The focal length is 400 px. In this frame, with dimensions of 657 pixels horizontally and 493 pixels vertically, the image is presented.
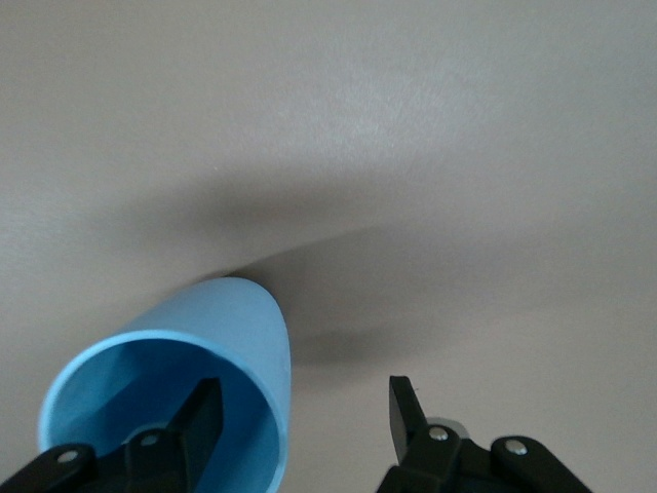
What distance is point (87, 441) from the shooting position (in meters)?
0.142

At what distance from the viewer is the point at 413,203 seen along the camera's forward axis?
0.717 feet

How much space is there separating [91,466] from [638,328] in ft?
0.917

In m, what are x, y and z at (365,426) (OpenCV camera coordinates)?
(0.022, 0.110, 0.244)

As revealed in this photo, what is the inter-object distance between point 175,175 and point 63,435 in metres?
0.131

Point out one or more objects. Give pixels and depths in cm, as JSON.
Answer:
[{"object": "cup", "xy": [241, 334], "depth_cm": 14.1}]

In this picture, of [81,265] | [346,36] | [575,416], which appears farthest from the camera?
[575,416]

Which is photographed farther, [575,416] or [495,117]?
[575,416]

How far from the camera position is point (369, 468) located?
250mm

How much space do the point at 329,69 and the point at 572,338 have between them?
20.9 cm

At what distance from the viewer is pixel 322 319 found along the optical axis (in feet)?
0.759

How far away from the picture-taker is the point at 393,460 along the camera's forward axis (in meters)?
0.250

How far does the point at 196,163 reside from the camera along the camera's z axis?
212mm

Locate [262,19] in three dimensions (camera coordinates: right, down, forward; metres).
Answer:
(-0.035, -0.116, 0.199)

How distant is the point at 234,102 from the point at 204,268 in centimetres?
9.2

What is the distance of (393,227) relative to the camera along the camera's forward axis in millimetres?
221

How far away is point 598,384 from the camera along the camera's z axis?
24.2 centimetres

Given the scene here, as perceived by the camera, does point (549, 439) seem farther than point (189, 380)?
Yes
